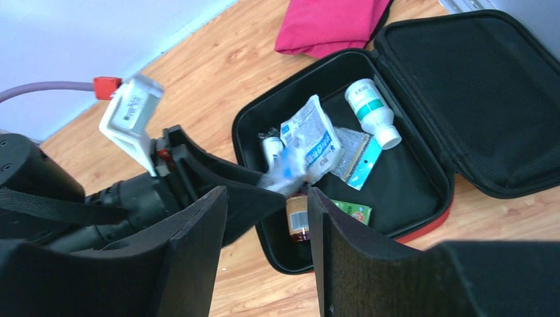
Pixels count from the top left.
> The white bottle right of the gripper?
Yes
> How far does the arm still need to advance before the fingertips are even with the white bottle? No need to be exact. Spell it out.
Twenty-one centimetres
